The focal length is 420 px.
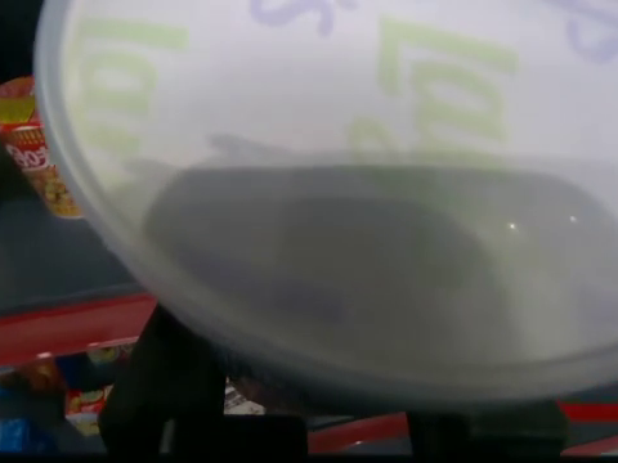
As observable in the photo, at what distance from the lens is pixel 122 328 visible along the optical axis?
31.8 cm

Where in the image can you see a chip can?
(375,193)

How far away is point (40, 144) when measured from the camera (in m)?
0.30

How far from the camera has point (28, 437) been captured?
528mm

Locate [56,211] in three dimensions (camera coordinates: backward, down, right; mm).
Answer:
(-352, -18, -221)

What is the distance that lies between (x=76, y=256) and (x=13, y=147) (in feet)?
0.31

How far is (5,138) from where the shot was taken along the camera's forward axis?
0.29 m

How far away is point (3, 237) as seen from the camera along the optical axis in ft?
1.11

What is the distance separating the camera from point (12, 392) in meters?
0.60

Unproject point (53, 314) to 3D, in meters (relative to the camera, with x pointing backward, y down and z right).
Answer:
(-0.300, 0.062, -0.191)

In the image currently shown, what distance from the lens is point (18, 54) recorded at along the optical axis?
41.6cm

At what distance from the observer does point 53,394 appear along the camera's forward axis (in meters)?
0.62

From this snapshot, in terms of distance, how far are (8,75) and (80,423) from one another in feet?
1.50
